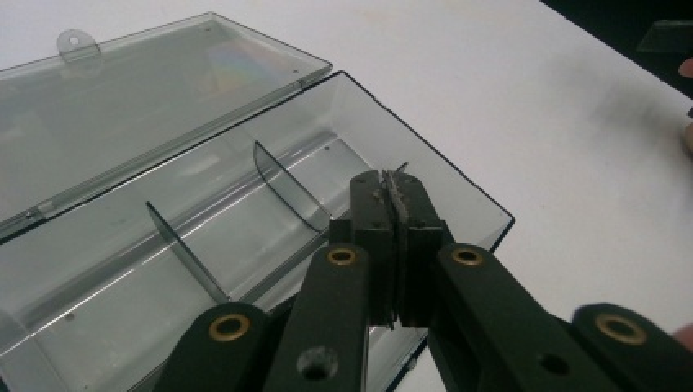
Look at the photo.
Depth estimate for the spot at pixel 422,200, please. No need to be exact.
About 9 centimeters.
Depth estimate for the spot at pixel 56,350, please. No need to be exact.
About 14 centimeters.
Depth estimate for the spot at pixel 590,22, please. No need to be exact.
About 47 centimeters.
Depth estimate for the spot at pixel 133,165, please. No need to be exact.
About 14 centimeters.
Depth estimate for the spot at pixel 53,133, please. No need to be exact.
About 18 centimeters.
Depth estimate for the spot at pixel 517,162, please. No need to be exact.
About 27 centimeters.
